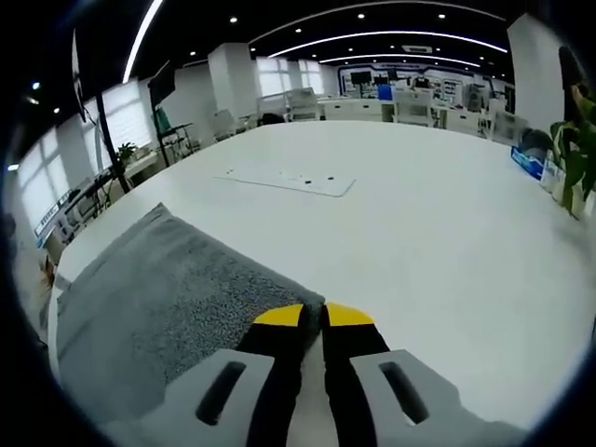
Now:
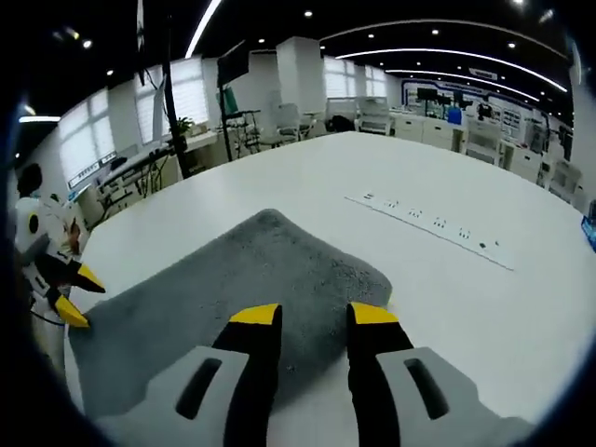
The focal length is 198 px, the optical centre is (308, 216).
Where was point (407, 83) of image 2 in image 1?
[343, 70]
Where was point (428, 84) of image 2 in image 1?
[365, 67]
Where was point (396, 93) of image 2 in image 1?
[333, 82]
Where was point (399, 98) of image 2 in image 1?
[336, 86]
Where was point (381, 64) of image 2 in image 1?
[314, 56]
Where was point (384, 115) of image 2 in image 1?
[313, 105]
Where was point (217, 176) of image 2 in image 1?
[144, 188]
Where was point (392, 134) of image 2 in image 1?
[322, 120]
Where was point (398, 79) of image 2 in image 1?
[333, 68]
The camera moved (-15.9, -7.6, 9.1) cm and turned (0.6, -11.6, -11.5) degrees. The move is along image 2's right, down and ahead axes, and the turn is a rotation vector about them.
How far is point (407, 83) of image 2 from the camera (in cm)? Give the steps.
Same point in image 1: (343, 70)
Lens distortion: too large to triangulate
Estimated depth ≈ 513.9 cm
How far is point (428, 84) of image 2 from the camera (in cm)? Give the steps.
Same point in image 1: (365, 67)
Lens distortion: too large to triangulate
Estimated depth ≈ 465.3 cm
